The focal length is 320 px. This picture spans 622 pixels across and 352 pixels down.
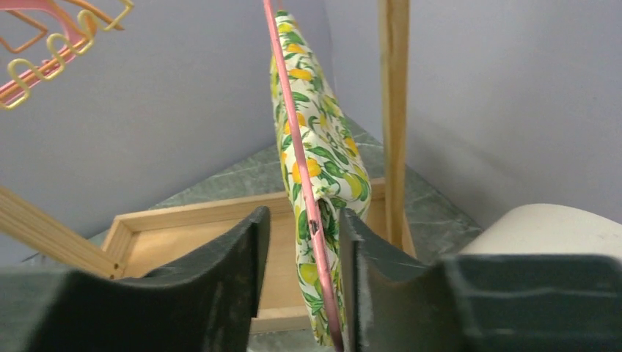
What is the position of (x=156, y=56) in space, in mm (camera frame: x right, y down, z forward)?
(-293, -216, 577)

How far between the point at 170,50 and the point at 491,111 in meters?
0.548

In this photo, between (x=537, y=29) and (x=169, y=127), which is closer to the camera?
(x=537, y=29)

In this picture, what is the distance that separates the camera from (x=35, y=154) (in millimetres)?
572

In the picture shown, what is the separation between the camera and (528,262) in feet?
0.112

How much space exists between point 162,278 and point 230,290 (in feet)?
0.066

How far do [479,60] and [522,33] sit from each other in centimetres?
6.7

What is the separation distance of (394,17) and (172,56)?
1.629 ft

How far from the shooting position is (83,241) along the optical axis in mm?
530

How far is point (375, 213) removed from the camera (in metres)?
0.596

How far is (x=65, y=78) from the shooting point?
529 mm

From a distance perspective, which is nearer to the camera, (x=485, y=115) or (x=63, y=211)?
(x=485, y=115)

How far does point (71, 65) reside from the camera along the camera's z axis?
0.524 meters

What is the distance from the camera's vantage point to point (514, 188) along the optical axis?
1.473 ft

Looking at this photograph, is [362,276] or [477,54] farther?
[477,54]

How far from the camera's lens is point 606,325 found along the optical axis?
0.030 m

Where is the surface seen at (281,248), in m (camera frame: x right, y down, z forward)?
(-0.065, 0.136, 0.583)
